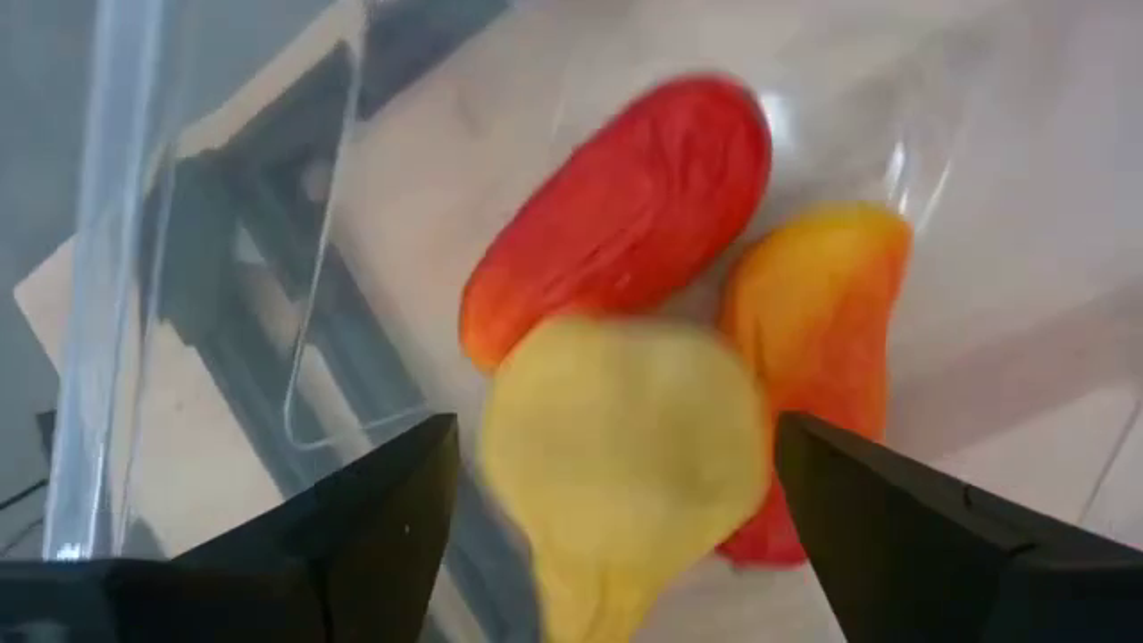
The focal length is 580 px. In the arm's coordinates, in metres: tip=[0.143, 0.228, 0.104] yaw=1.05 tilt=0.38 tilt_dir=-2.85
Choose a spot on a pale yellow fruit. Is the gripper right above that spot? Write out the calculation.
Pale yellow fruit: at (617, 447)
Where the gripper would land: (664, 380)
Offset right in the picture ≈ -0.012 m
Offset up in the picture ≈ -0.019 m
Picture right, in the arm's axes = (cos(yaw), sin(yaw)) = (cos(1.05), sin(1.05)) = (0.498, 0.867)
Picture up, in the arm's axes = (-sin(yaw), cos(yaw)) = (-0.867, 0.498)
Move = offset right · picture right + offset up · picture up = -0.012 · (0.498, 0.867) + (-0.019) · (-0.867, 0.498) = (0.010, -0.020) m
New position = tip + move = (0.143, 0.228) + (0.010, -0.020) = (0.153, 0.208) m
Distance to move = √(0.010² + (-0.020)²) = 0.022 m
Lined up (within 0.02 m)? 0.022 ≥ 0.02, so no
